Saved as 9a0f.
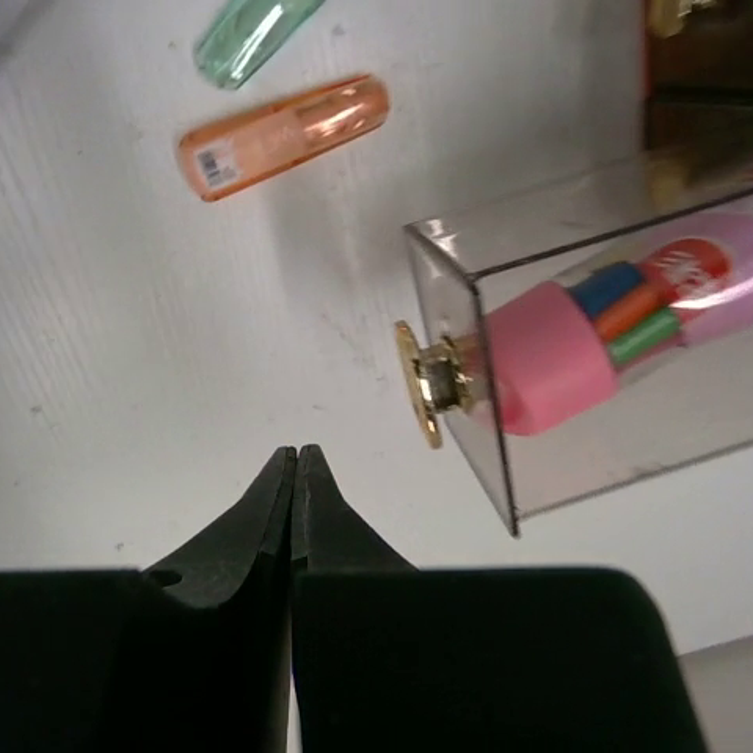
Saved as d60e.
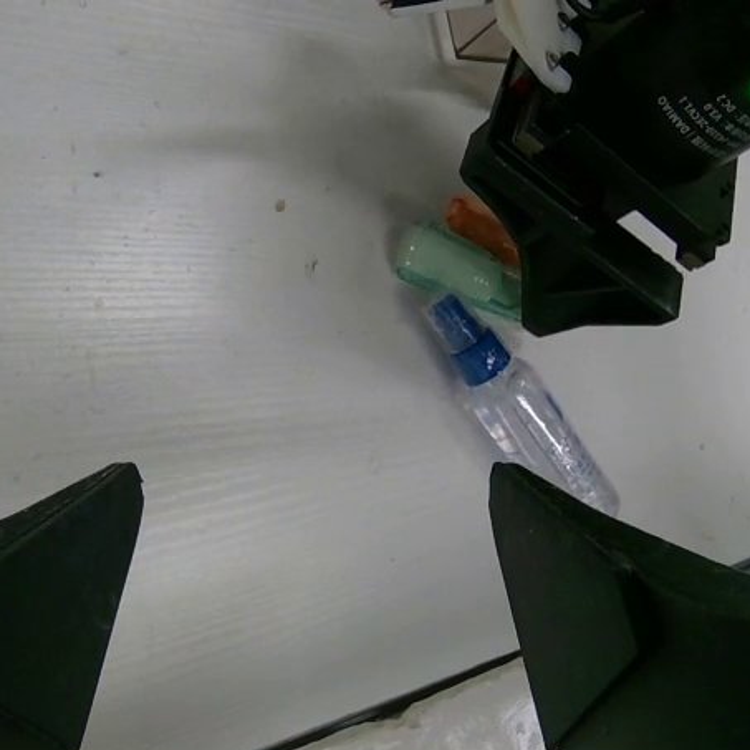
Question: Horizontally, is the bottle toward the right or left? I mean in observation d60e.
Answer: Right.

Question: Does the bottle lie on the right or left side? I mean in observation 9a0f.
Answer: Left.

